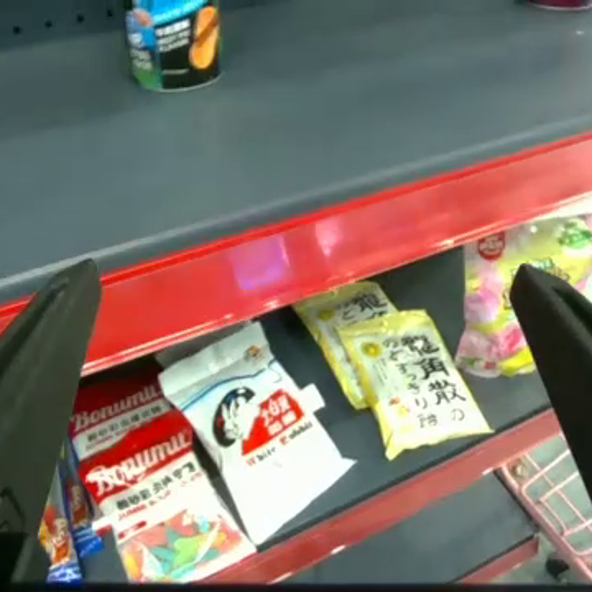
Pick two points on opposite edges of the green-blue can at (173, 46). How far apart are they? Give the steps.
Physical size ≈ 6.1 cm
Edge pixels: (127, 46), (219, 46)
Size in pixels = 219 − 127 = 92 px
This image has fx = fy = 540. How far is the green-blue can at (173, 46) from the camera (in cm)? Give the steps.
Depth = focal length × physical size ÷ size in pixels = 540 × 6.1 ÷ 92 = 35.8 cm
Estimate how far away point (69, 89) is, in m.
0.373
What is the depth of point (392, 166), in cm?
27.6
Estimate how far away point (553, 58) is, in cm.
37.6
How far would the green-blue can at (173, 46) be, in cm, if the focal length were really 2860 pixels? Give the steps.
Depth = focal length × physical size ÷ size in pixels = 2860 × 6.1 ÷ 92 = 189.6 cm
